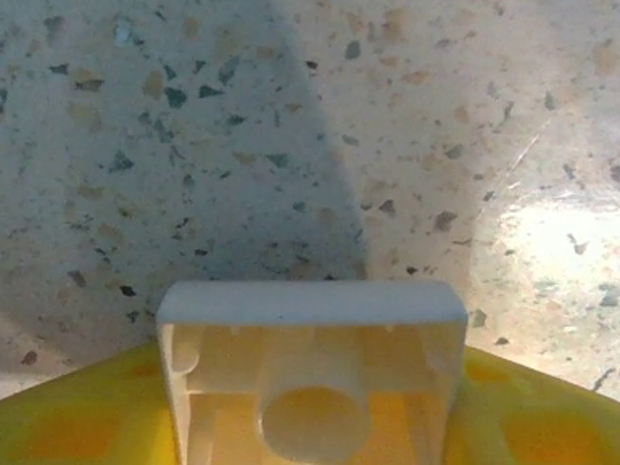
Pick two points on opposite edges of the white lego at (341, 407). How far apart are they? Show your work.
Physical size ~ 3.2 cm
Edge pixels: (171, 407), (450, 407)
Apparent size = 450 - 171 = 279 px
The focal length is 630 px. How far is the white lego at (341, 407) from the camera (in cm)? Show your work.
Depth = focal length * physical size / apparent size = 630 * 3.2 / 279 = 7.2 cm
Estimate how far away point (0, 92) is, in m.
0.078
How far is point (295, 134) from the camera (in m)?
0.081
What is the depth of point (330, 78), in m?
0.078
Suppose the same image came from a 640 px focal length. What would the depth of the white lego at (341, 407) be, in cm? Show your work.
Depth = focal length * physical size / apparent size = 640 * 3.2 / 279 = 7.3 cm
